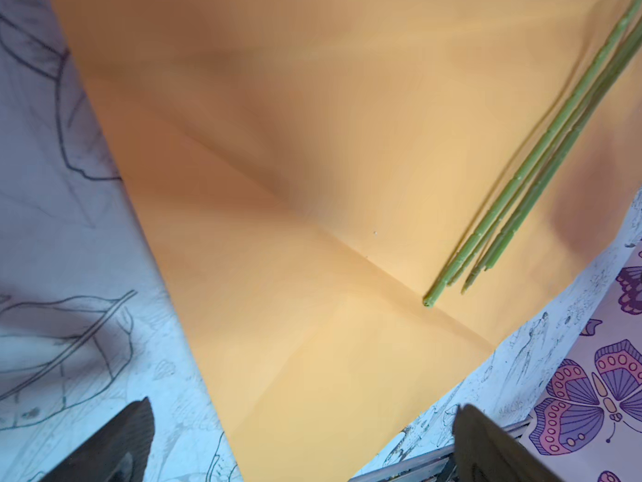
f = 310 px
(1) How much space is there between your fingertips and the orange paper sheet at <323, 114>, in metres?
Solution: 0.09m
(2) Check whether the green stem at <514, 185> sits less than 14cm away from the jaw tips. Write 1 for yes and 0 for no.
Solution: 0
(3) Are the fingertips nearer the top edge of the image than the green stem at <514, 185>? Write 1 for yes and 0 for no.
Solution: 0
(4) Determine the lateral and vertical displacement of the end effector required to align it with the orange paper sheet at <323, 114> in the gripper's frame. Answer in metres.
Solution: 0.01m to the right, then 0.08m up
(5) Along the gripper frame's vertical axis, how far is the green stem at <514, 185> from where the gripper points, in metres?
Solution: 0.03m up
